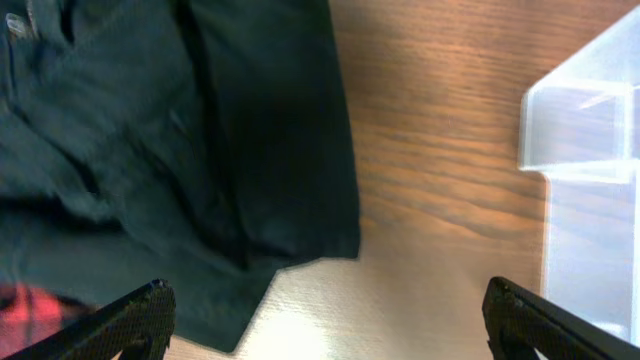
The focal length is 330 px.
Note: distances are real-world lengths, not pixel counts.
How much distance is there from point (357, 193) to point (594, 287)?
18.7cm

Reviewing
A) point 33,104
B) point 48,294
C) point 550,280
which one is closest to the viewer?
point 33,104

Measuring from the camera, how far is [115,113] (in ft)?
0.542

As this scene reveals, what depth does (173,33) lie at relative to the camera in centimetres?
16.6

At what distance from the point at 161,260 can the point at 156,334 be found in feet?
0.344

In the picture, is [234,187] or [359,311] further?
[359,311]

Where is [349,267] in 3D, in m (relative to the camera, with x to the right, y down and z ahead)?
(0.020, 0.062, 0.232)

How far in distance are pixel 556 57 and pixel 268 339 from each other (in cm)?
30.0

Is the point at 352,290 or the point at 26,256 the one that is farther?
the point at 352,290

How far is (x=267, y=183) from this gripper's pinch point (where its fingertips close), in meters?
0.108

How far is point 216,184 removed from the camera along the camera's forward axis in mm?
185

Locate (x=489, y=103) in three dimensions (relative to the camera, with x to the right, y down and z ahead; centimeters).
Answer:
(12.6, -5.8, 24.2)

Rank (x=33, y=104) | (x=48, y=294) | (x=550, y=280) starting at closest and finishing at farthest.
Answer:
1. (x=33, y=104)
2. (x=48, y=294)
3. (x=550, y=280)

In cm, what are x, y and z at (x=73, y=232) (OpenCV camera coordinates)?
(-13.5, 2.8, 17.5)

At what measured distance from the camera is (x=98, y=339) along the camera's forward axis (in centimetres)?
6.8

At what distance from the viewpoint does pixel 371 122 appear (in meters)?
0.240

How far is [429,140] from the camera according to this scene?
23.9 cm

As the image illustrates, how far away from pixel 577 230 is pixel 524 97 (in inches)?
4.12

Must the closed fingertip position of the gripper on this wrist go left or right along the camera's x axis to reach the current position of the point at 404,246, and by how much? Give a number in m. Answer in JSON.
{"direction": "right", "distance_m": 0.060}

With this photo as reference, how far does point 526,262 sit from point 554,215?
40mm

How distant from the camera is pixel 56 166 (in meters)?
0.164

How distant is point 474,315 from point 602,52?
0.192m

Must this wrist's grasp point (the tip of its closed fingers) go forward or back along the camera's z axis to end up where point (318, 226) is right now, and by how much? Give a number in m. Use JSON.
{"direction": "forward", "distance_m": 0.106}

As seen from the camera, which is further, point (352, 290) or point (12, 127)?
point (352, 290)

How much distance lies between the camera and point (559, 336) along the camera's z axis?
0.063 m

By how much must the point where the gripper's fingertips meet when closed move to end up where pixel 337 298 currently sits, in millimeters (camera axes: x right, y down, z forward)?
(12, 50, 135)

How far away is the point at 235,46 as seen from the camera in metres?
0.189
